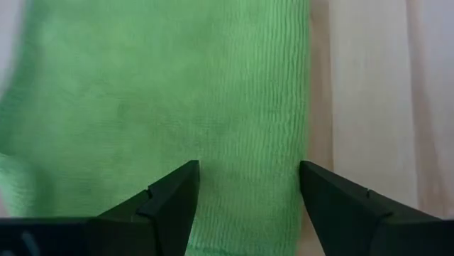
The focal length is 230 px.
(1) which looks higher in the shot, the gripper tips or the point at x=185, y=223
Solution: the gripper tips
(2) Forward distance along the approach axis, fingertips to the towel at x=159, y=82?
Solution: 2.6 cm
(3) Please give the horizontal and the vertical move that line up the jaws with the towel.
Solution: left by 4.7 cm; up by 3.7 cm
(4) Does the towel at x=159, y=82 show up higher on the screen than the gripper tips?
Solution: yes
